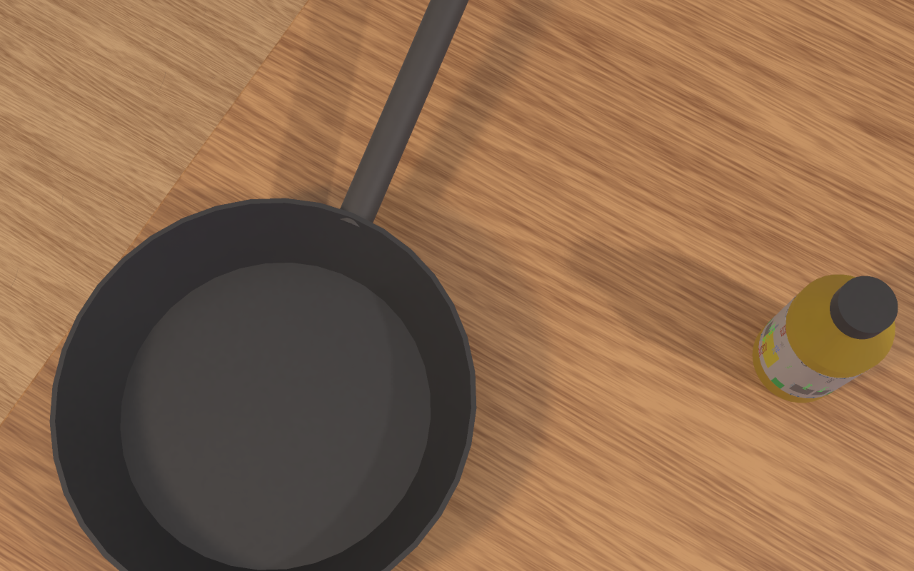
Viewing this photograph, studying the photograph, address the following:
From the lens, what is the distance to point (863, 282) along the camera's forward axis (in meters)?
0.55

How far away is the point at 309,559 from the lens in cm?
62.4

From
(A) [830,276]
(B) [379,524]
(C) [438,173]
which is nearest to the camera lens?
(A) [830,276]

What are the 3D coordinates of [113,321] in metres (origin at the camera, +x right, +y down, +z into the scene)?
(-0.203, 0.021, 0.641)

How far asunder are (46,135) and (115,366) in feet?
2.74

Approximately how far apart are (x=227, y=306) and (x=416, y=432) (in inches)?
5.56

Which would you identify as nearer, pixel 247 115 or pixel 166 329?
pixel 166 329

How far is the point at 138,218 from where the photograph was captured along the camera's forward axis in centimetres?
134.7

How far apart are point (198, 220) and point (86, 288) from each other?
0.74 metres

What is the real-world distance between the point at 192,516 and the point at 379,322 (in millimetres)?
158

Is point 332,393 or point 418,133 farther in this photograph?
point 418,133

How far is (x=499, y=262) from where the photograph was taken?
680 mm

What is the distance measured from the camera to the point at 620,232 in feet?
2.25

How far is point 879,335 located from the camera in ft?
1.83

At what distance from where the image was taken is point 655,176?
2.283ft

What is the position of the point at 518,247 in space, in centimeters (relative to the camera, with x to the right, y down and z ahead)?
(3.8, -2.4, 68.3)

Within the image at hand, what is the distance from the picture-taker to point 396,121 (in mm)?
647

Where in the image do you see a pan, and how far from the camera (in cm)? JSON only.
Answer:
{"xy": [272, 379], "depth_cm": 65.5}
